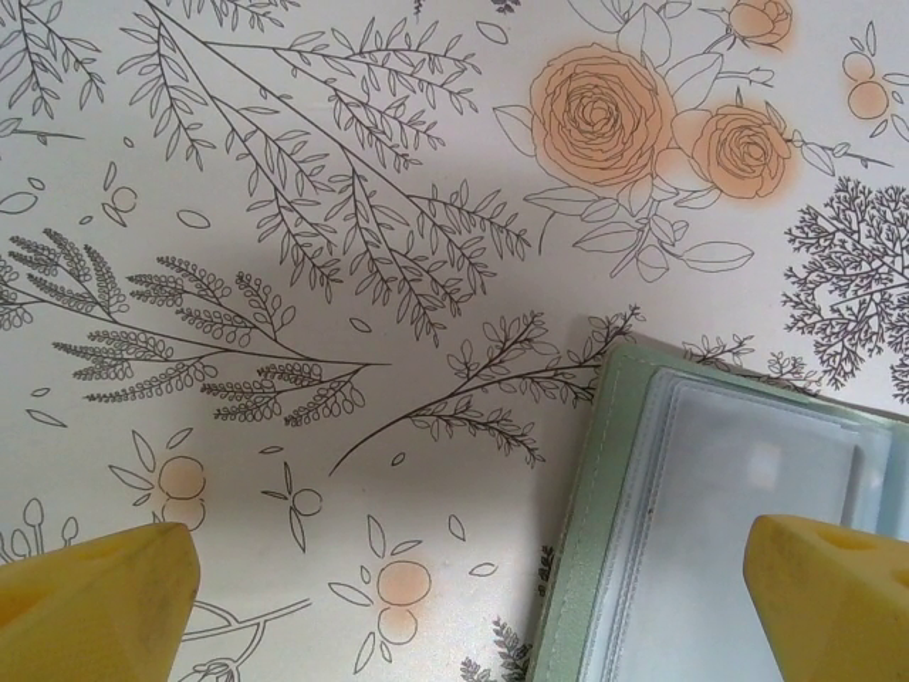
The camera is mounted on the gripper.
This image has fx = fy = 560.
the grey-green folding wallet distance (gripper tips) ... 8 centimetres
